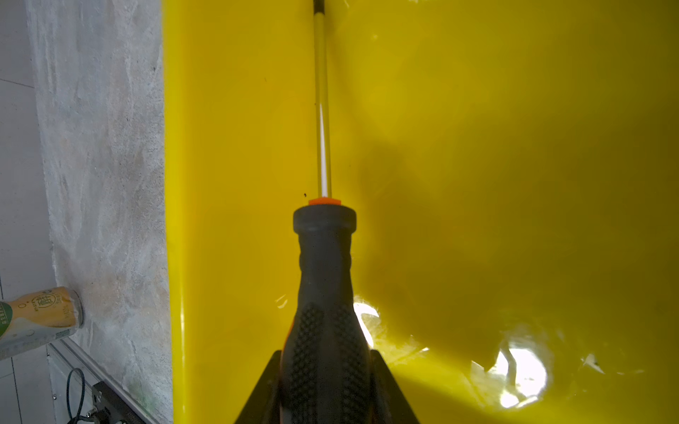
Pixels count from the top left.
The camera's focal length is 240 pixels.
Do I correct left or right to get aligned with the yellow bin at (477,146)? -> right
How far is the yellow bin at (477,146) beyond where the jaws currently end, along the gripper axis in inches? -> about 1.6 inches
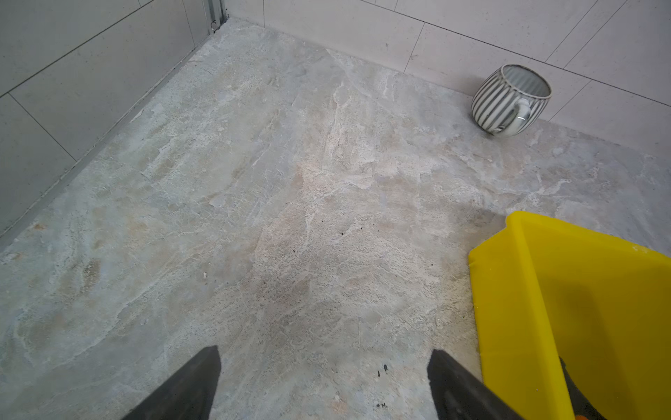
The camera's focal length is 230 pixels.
Do I correct left or right to get aligned with the bin at (580,291)? -> right
How far is the bin at (580,291) beyond where the jaws currently end, along the gripper axis in inches? -> about 5.9 inches
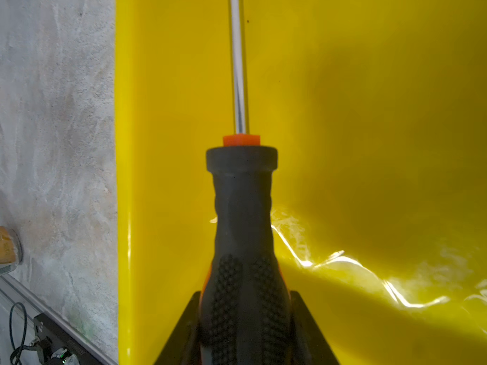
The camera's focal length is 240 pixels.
Do I correct left or right to get aligned with the bin at (434,87)? -> right
How far is the bin at (434,87) beyond where the jaws currently end, along the gripper axis in inches? -> about 1.6 inches
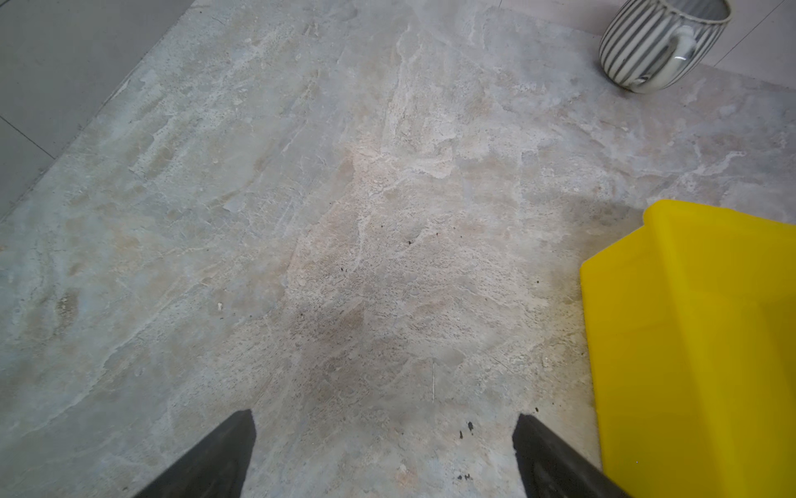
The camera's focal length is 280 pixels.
Do I correct left or right to get aligned with the bin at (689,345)? -> right
How far is the bin beyond where the jaws currently end, along the gripper axis in inches? -> about 1.9 inches
